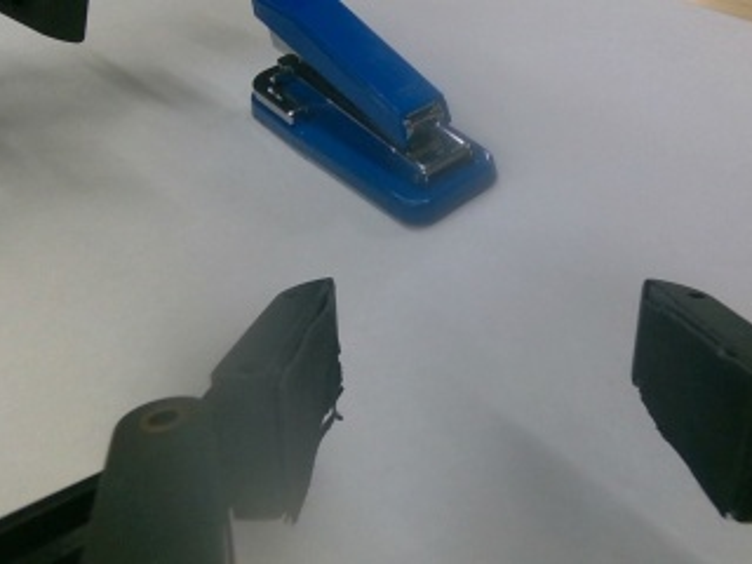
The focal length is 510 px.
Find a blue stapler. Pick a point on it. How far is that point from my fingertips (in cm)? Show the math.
Where the fingertips would meet: at (481, 320), depth ≈ 11.2 cm
Blue stapler: at (344, 99), depth ≈ 21.9 cm
Ahead = object depth − fingertip depth = 21.9 − 11.2 = 10.7 cm
Right of the fingertips ≈ -5.0 cm
Down from the fingertips ≈ -8.7 cm
Distance = √(ahead² + right² + down²) = √(10.7² + (-5.0)² + (-8.7)²) = 14.7 cm
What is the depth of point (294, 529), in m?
0.131
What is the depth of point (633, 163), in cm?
22.0
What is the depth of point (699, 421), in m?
0.079
